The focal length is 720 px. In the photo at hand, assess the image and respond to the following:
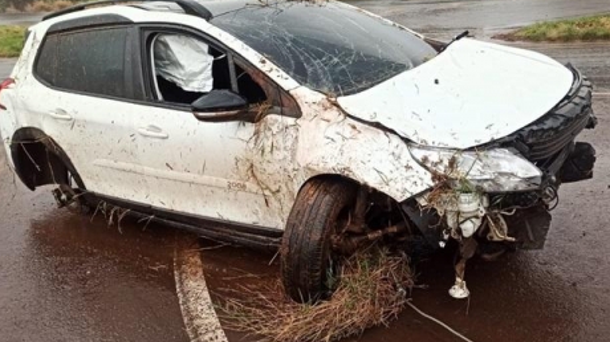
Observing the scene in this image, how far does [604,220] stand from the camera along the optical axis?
16.8 feet

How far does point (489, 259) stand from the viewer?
13.5ft

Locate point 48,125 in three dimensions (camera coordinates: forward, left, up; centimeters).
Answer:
(567, 201, 36)

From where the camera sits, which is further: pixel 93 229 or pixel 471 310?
pixel 93 229

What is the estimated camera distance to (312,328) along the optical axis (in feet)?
13.2

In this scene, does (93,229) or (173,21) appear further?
(93,229)

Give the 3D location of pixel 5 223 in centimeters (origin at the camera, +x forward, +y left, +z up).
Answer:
(632, 261, -46)

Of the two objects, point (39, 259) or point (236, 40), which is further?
point (39, 259)

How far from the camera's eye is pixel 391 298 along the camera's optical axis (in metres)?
4.17

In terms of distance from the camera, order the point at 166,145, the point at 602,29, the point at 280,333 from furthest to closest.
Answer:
the point at 602,29 → the point at 166,145 → the point at 280,333

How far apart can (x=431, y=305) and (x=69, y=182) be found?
3.37 m

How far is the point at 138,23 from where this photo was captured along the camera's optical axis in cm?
510

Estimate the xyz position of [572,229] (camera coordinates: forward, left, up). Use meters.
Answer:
(5.04, -1.90, -0.42)

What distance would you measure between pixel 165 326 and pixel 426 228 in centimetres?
168

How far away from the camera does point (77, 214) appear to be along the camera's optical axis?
6396 millimetres

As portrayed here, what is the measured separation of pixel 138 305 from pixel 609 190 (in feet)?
12.2

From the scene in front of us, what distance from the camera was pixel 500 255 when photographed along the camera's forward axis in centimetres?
414

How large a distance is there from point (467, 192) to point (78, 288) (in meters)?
2.82

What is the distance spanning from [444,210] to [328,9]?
93.7 inches

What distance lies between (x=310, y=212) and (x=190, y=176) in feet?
3.70

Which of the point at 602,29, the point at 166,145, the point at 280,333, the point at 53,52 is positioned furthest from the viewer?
the point at 602,29

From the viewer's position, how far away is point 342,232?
4.18 meters

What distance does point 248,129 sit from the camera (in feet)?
14.5
